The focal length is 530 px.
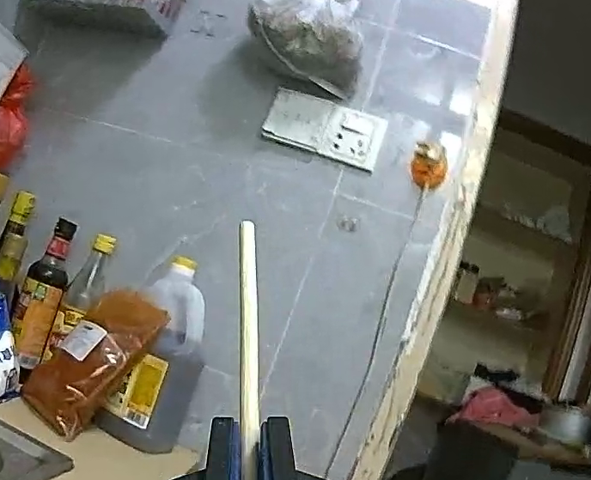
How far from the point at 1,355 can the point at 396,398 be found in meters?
0.531

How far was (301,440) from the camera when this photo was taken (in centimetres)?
69.3

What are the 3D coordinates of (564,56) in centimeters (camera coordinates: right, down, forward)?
(110.4, -76.8, 186.5)

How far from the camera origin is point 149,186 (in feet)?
2.526

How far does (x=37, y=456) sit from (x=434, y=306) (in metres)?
0.555

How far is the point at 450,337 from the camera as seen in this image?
2.004 meters

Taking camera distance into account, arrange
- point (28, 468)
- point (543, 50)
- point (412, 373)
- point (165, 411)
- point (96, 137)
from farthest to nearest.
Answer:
point (543, 50) > point (96, 137) > point (412, 373) > point (165, 411) > point (28, 468)

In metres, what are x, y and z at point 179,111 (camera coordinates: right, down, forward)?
(-0.177, -0.203, 0.792)

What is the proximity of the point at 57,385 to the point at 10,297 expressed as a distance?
169mm

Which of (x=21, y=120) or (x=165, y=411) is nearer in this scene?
(x=165, y=411)

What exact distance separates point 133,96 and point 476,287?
162.3 cm

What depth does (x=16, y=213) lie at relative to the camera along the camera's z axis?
0.711 meters

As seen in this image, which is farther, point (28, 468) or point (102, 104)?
point (102, 104)

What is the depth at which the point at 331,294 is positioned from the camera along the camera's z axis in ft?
2.393

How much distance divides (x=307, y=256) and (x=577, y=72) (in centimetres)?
180.5

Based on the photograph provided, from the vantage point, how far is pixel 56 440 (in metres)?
0.515

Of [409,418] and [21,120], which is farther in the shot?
[409,418]

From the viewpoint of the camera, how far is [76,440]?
54.4cm

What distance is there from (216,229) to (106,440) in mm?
330

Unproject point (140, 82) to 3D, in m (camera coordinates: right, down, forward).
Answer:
(-0.245, -0.260, 0.807)

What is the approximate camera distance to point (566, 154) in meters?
2.022

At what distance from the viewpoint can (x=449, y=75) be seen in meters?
0.786

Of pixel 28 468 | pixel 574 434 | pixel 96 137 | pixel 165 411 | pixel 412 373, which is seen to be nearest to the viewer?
pixel 28 468
